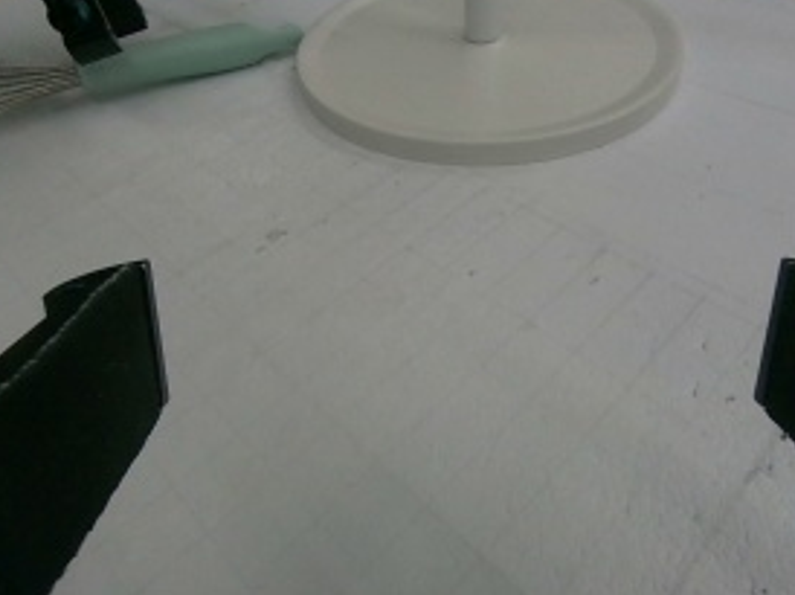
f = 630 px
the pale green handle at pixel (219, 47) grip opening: 2.5 cm
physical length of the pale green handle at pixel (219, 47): 12.4 cm
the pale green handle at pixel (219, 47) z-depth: 35.9 cm
